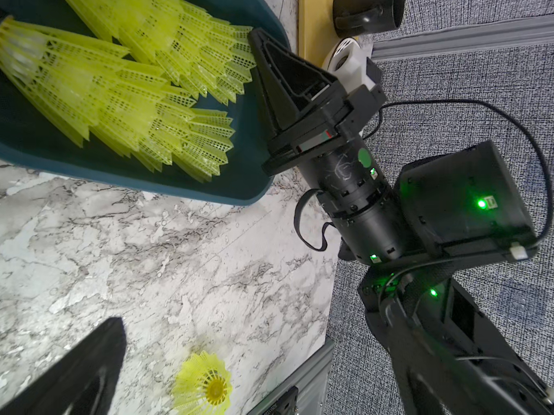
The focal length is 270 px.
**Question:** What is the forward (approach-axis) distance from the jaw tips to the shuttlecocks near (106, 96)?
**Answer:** 10.0 cm

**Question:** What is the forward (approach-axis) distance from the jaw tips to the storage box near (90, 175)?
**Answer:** 6.2 cm

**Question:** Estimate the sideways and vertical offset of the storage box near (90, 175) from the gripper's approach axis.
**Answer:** 8.3 cm to the left, then 2.5 cm up

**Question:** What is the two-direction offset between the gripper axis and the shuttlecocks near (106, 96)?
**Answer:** 8.5 cm to the left, then 5.5 cm up

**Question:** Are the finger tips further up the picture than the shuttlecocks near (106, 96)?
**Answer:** no

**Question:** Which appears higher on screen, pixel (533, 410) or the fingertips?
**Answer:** the fingertips

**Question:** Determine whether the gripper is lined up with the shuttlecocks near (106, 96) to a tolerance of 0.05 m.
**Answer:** no

